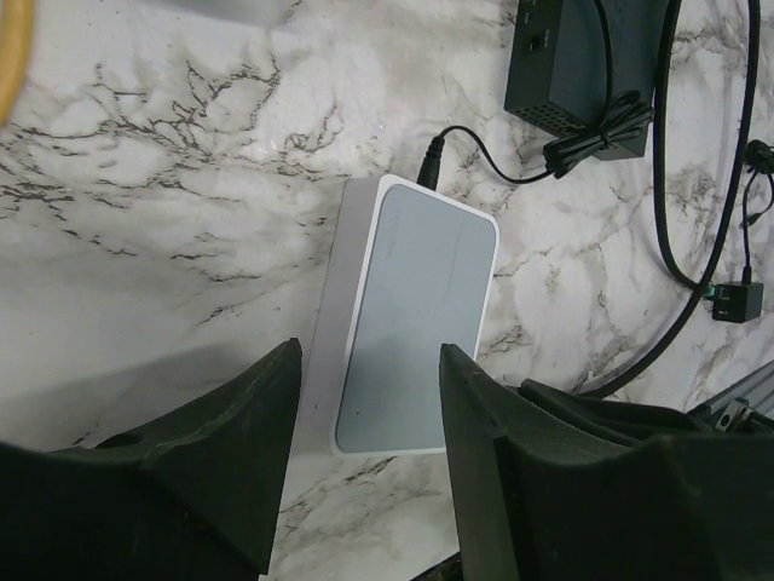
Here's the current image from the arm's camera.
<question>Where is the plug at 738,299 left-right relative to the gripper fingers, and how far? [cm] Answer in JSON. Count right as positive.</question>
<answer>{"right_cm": 32.6}</answer>
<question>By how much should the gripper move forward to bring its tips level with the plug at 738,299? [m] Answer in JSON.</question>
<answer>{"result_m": 0.192}</answer>
